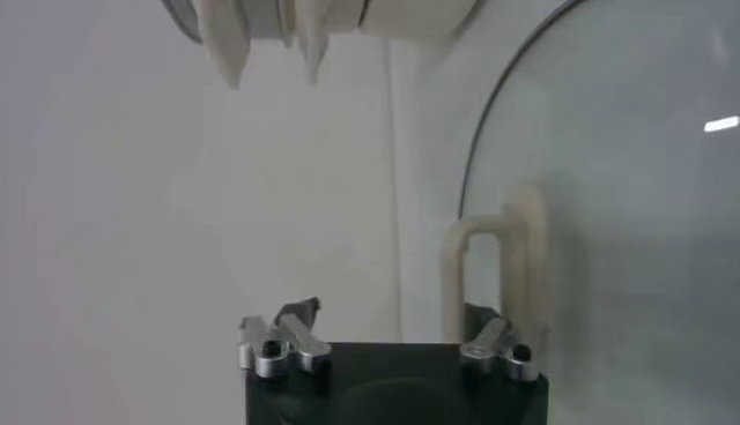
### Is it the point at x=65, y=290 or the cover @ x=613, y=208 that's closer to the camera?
The cover @ x=613, y=208

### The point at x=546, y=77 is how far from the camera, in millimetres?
Approximately 211 millimeters

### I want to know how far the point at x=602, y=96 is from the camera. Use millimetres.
Approximately 175 millimeters

